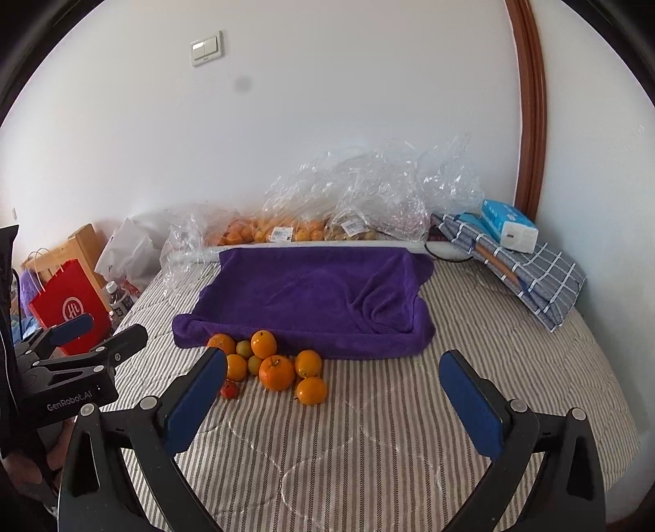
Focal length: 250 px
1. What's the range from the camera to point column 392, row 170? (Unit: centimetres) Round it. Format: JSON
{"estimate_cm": 46}
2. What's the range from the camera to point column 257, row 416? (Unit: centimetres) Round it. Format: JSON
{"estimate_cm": 25}
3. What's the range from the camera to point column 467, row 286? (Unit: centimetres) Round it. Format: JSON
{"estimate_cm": 39}
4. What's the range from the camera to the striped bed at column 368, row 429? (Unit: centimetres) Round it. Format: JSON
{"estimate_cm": 23}
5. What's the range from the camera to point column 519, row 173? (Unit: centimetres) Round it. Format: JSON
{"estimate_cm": 50}
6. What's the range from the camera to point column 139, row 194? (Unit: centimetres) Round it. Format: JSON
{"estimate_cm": 59}
